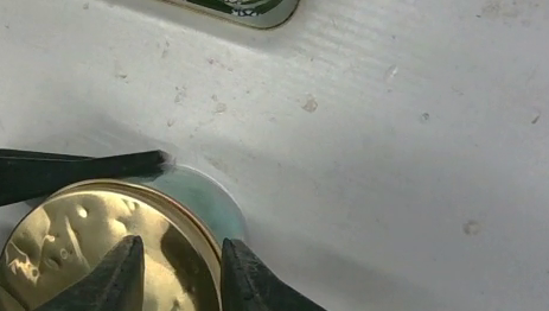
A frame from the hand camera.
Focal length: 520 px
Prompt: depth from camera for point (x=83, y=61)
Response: 0.219 metres

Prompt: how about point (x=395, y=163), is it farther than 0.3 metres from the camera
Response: no

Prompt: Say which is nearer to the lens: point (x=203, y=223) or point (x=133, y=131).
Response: point (x=203, y=223)

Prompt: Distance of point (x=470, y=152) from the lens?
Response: 0.210 metres

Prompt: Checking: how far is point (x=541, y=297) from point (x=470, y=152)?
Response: 0.062 metres

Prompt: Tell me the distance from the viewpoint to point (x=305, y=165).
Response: 0.216 metres

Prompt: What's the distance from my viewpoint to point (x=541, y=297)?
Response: 0.213 metres

